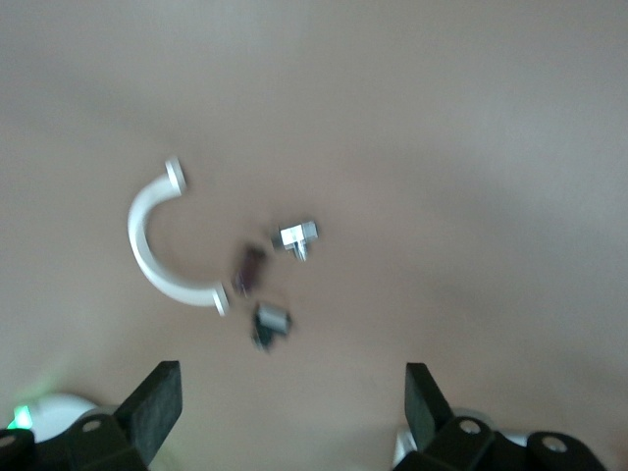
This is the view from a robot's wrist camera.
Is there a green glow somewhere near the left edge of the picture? Yes, there is a green glow at the lower left.
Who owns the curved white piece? The photo doesn't show who owns the curved white piece, so I can't tell.
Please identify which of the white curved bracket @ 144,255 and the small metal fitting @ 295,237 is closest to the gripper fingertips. small metal fitting
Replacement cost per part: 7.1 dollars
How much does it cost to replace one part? Replacing one part costs 7.1 dollars.
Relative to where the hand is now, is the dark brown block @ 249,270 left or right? left
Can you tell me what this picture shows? It shows a curved white piece, two small shiny grey pieces and a dark brownish item on a plain beige-grey surface, with black gripper parts at the bottom corners.
